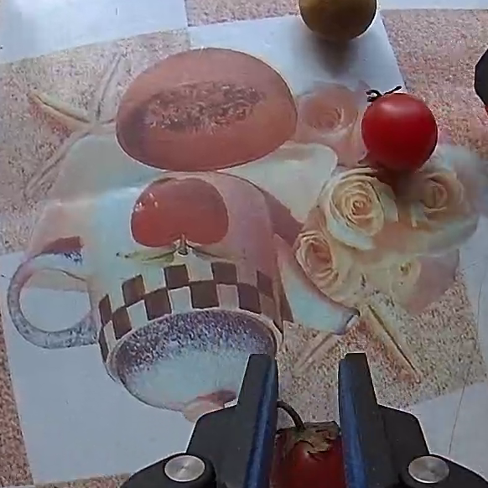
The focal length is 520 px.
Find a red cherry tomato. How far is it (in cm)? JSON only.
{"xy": [398, 130], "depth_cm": 13.8}
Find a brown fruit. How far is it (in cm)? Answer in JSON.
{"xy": [338, 1], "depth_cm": 14.2}
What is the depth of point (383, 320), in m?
0.141
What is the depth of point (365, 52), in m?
0.162
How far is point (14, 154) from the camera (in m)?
0.134
